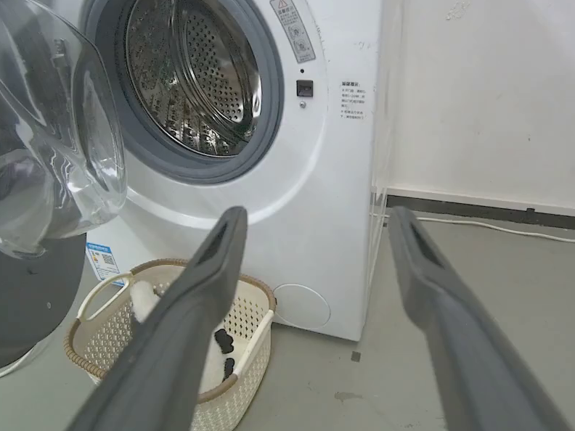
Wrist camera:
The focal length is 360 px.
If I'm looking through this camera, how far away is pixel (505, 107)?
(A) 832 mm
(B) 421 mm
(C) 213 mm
A
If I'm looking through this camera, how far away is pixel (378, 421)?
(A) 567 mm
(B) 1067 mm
A
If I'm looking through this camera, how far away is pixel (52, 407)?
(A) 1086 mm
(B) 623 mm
B
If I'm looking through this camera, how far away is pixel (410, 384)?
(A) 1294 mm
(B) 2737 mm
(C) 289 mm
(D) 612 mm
D
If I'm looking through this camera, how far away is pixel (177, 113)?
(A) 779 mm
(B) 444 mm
A
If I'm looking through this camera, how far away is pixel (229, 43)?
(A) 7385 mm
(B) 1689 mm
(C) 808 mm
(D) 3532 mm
C
